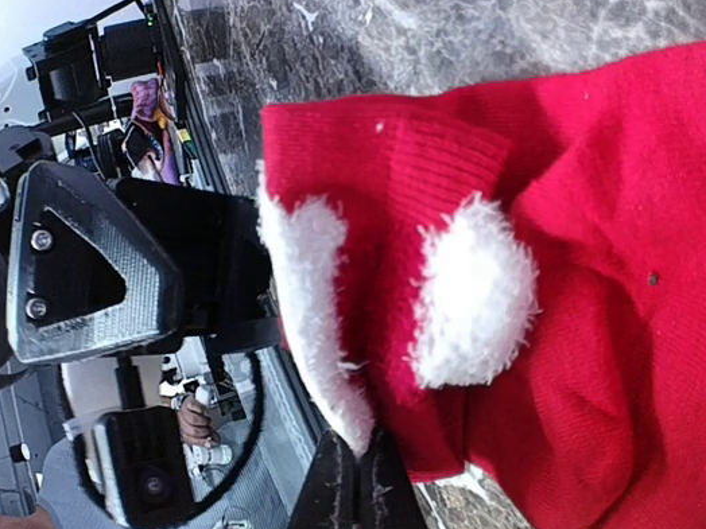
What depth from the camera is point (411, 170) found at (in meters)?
0.064

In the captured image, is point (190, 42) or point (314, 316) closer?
point (314, 316)

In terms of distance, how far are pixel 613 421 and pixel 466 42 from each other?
0.065 m

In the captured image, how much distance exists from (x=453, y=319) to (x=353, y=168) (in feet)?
0.087

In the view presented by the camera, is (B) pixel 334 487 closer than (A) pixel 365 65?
Yes

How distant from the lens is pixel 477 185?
59 millimetres

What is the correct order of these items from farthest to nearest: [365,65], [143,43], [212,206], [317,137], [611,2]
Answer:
1. [143,43]
2. [212,206]
3. [365,65]
4. [317,137]
5. [611,2]

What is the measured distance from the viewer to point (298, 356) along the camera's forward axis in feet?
0.245

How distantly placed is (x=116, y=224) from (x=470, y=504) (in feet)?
0.403

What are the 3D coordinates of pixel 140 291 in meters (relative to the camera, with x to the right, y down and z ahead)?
(-0.049, 0.006, 0.100)

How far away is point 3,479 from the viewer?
275.6cm

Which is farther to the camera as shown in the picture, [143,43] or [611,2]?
[143,43]

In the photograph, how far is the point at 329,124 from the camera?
0.216 feet

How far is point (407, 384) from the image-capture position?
0.072 meters

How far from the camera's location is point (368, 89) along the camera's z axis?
105 mm

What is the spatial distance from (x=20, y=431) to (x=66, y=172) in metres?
4.293

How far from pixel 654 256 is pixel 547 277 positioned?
1.6cm

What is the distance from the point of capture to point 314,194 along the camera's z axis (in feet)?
0.226

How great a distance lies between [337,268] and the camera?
72 millimetres

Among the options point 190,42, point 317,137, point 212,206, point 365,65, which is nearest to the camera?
point 317,137

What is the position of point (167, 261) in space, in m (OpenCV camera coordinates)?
(-0.043, -0.001, 0.100)

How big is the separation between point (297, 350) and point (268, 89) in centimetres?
13.1

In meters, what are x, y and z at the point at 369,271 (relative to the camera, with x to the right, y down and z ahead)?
(0.003, 0.001, 0.073)
